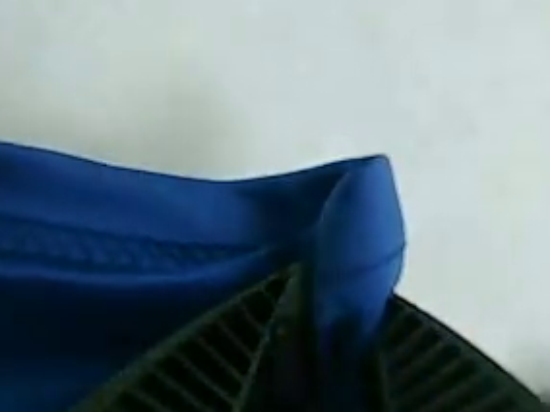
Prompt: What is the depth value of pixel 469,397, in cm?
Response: Depth: 10.4 cm.

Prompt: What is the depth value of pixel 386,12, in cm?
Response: That's 18.6 cm.

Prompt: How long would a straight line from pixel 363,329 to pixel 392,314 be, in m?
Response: Close to 0.005 m.

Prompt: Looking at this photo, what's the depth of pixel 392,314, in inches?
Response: It's roughly 5.0 in from the lens.

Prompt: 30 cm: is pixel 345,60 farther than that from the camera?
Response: no

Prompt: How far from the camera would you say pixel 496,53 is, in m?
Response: That's 0.186 m.

